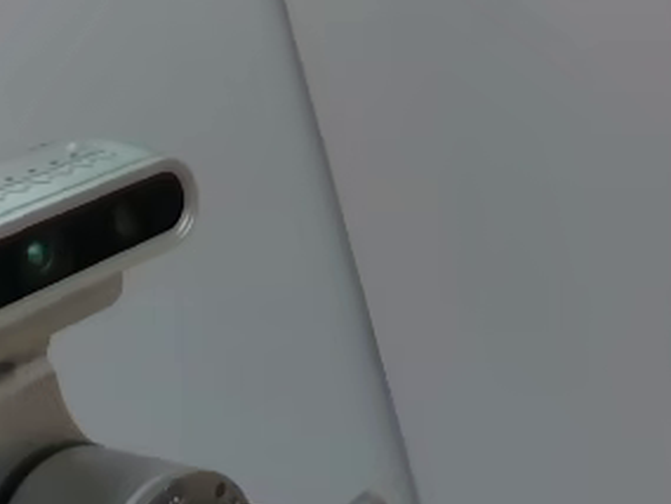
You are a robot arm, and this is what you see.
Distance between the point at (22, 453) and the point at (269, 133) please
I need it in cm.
Roughly 67.5 cm in a straight line.
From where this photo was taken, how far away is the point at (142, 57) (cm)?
That's 97.1 cm.
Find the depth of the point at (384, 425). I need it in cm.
Somewhere near 104.0 cm.
